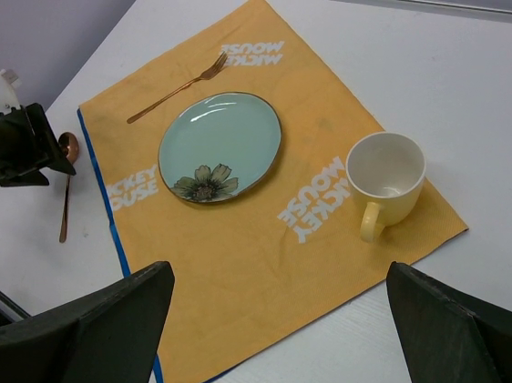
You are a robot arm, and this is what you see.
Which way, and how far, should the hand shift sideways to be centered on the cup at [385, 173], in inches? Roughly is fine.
5 inches to the right.

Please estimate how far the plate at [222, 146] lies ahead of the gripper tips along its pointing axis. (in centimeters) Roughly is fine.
36 centimeters.

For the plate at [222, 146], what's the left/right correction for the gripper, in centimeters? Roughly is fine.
9 centimeters to the left.

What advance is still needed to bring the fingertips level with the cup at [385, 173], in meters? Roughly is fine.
0.24 meters.

